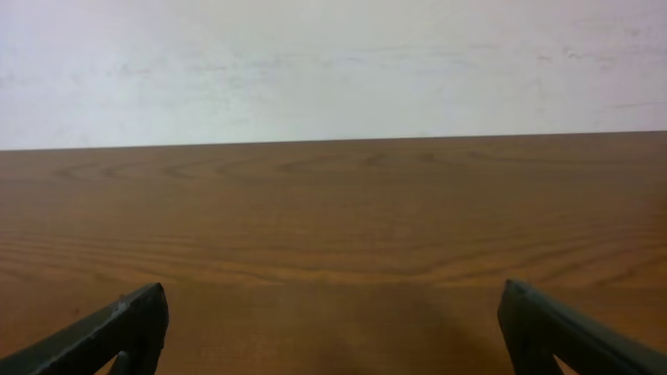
1. What is the depth value of pixel (94, 184)?
531 mm
2. What is the depth value of pixel (647, 321)?
270 mm
3. What is the depth value of pixel (84, 99)?
617 mm
